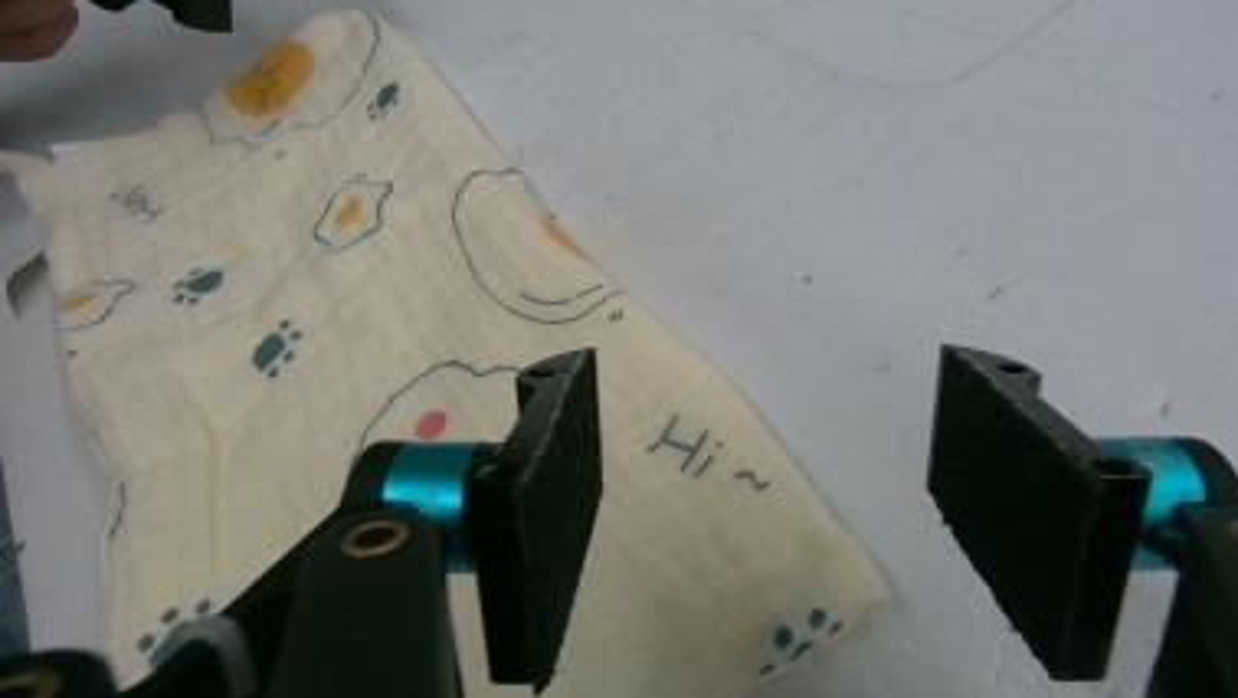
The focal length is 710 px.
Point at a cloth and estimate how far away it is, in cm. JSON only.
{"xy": [319, 270], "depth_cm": 21.8}
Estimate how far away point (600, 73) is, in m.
0.246
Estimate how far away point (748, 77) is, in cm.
22.8
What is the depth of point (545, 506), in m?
0.078
